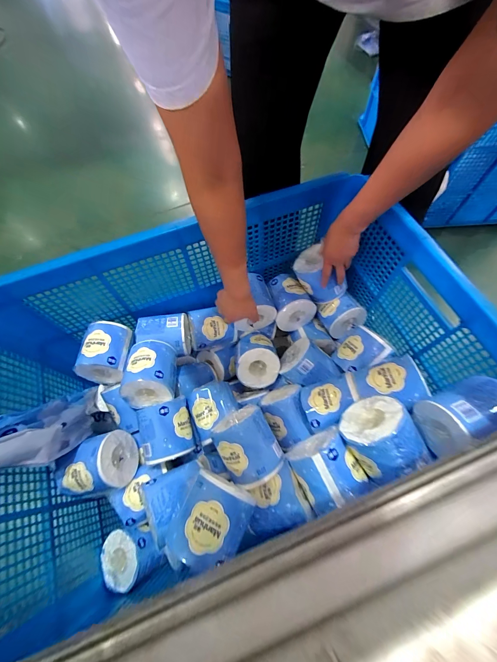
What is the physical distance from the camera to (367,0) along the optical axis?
35.4 cm

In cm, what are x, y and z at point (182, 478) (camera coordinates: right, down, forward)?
(-12.0, 26.7, 49.7)

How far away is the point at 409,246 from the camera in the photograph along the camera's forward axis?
50.2 centimetres

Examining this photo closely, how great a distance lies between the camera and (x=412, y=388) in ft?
1.561

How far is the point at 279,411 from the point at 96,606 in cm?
48.1

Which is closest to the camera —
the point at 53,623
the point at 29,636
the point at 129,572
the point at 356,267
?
the point at 29,636

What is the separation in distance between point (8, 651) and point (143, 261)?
574mm

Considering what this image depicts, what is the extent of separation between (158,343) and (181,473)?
0.870 feet

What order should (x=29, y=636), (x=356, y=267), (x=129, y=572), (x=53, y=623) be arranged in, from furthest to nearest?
(x=356, y=267), (x=129, y=572), (x=53, y=623), (x=29, y=636)

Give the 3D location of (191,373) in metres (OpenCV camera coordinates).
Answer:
(-0.140, 0.105, 0.673)

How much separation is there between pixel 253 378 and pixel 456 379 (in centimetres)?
39.6

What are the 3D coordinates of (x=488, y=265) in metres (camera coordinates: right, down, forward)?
(0.936, -0.257, 1.075)

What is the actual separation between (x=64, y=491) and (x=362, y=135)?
1.856 m

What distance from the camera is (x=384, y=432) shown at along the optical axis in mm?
403

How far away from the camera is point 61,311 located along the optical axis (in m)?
0.566

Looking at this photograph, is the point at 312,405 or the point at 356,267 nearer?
the point at 312,405

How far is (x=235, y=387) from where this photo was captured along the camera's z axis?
72.0cm

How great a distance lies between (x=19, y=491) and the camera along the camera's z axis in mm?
441

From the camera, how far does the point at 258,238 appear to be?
59.7 cm

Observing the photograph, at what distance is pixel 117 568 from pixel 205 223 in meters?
0.662

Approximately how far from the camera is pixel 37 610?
400 mm

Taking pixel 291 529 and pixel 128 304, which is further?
pixel 128 304

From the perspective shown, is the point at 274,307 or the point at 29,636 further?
the point at 274,307
